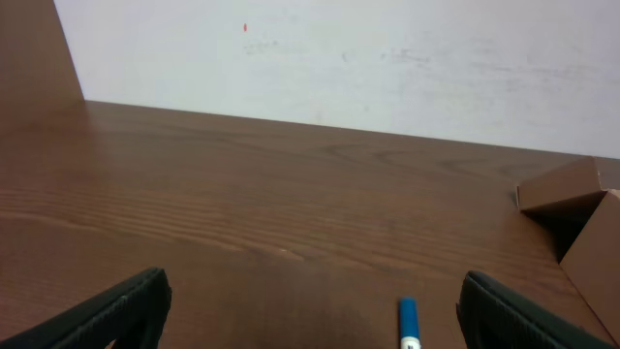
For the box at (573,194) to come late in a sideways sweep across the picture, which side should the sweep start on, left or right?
Left.
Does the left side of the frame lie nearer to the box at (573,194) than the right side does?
No.
